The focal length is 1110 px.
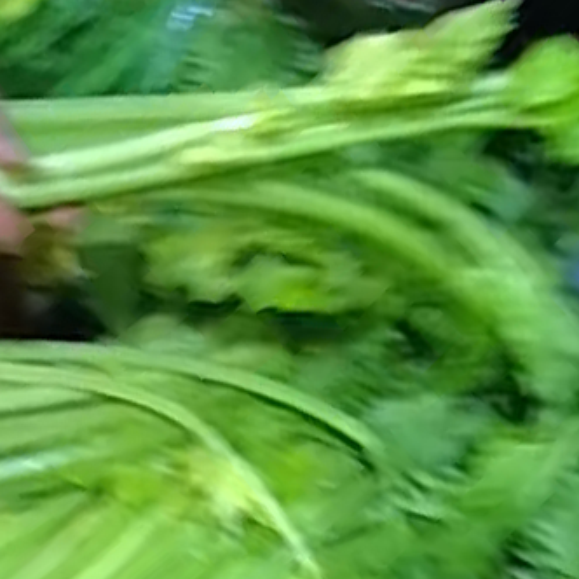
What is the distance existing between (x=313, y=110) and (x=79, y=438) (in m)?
0.27

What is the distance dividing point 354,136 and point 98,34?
0.43m

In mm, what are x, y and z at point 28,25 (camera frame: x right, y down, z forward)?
(-203, -205, 871)

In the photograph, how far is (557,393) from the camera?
553mm

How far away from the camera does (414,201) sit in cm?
53.8

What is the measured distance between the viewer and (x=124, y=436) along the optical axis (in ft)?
2.15

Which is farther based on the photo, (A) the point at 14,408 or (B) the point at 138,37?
(B) the point at 138,37

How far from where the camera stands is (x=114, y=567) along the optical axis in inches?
24.08

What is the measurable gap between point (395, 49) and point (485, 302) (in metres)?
0.14

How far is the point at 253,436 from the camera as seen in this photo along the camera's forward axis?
2.211ft

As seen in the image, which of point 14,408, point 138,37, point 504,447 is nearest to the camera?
point 504,447

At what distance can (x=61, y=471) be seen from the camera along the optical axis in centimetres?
63.3

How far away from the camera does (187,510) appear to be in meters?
0.64

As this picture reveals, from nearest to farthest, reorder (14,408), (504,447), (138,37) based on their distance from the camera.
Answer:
(504,447)
(14,408)
(138,37)

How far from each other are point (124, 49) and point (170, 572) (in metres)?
0.42

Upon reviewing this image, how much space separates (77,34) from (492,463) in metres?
0.50

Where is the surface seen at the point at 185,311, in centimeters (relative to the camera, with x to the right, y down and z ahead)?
(-6.5, 1.4, 69.4)

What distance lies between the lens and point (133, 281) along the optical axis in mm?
724

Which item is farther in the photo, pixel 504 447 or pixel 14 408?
pixel 14 408

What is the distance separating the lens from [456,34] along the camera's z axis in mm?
467

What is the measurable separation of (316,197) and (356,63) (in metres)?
0.07

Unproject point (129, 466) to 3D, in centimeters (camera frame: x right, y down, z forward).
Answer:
(-9.4, 10.4, 64.3)
